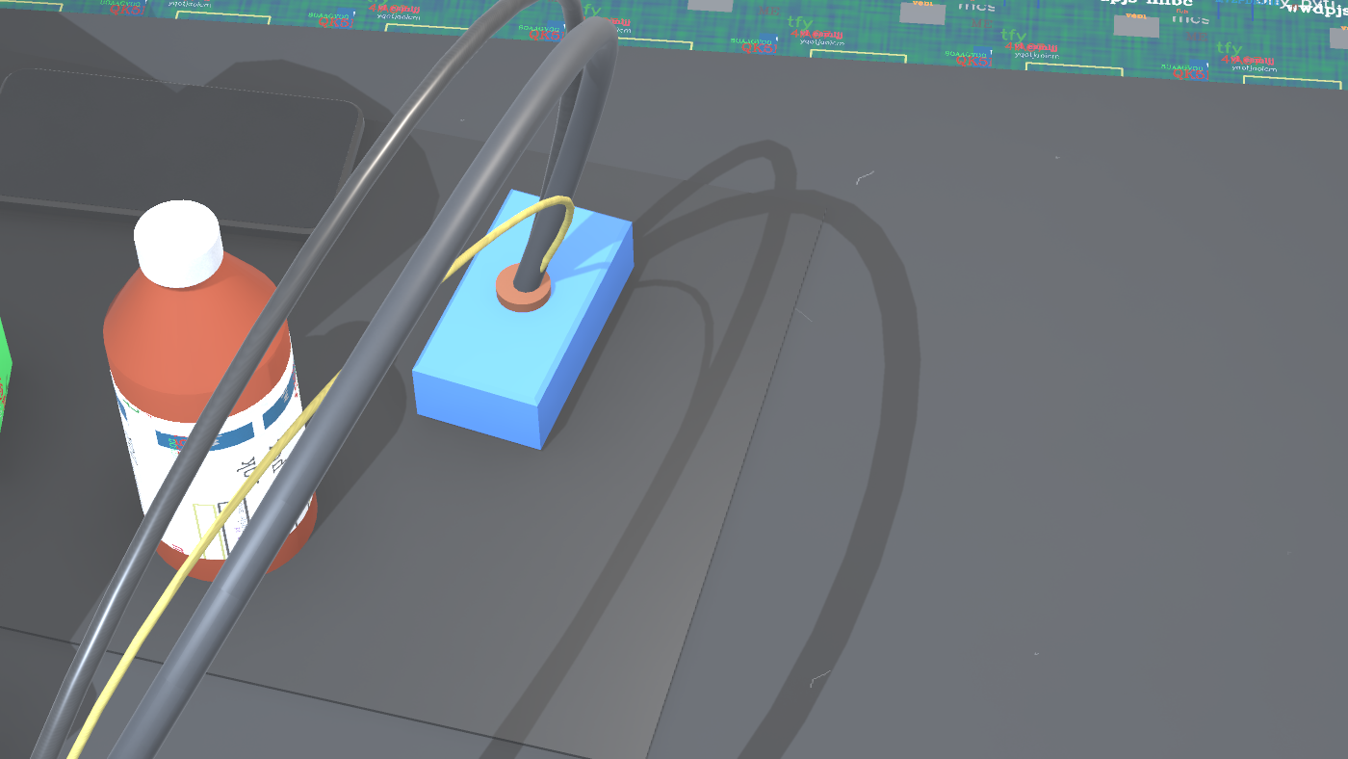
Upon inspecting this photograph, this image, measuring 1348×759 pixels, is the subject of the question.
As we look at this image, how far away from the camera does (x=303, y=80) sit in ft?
4.84

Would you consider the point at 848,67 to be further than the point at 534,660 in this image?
Yes

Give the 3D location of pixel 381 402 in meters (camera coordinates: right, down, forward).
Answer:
(-0.117, 0.009, 1.360)

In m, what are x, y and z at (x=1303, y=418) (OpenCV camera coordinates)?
(0.250, 0.016, 1.349)

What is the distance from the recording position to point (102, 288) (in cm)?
140.1

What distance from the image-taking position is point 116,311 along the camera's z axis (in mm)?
1228

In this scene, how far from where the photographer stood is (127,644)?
4.226 feet

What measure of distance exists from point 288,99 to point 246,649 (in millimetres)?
280

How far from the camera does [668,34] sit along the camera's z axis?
2.76 meters

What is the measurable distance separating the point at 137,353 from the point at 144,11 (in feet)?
5.31

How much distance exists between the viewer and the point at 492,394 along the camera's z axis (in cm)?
132.4

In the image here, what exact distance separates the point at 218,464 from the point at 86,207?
21.4 cm

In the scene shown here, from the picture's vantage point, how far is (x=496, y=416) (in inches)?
52.55

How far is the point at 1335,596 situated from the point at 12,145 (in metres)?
0.58

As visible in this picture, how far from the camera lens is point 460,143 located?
1448mm

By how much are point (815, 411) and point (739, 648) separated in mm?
118

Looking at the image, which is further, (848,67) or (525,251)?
(848,67)

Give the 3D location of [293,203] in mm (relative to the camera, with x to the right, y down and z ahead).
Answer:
(-159, -73, 1417)

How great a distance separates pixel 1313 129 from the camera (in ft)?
4.75

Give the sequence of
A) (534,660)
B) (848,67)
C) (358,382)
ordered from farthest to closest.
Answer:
(848,67)
(534,660)
(358,382)

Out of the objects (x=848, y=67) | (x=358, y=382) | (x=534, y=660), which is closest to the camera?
(x=358, y=382)

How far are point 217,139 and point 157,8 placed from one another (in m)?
1.38
